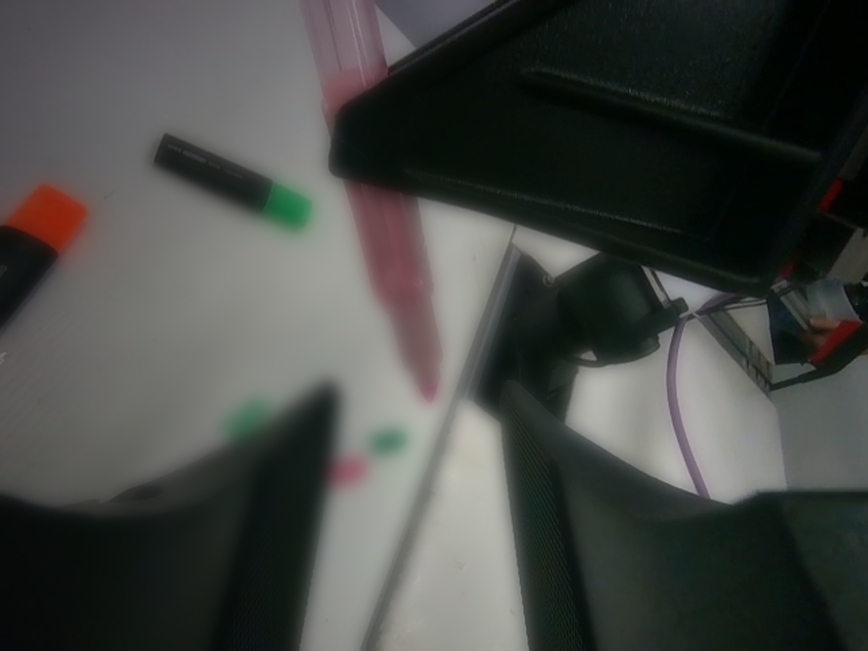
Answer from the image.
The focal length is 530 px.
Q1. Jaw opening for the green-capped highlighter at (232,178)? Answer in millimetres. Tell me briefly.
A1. Roughly 23 millimetres.

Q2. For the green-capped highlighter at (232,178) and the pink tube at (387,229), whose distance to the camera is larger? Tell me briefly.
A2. Looks like the green-capped highlighter.

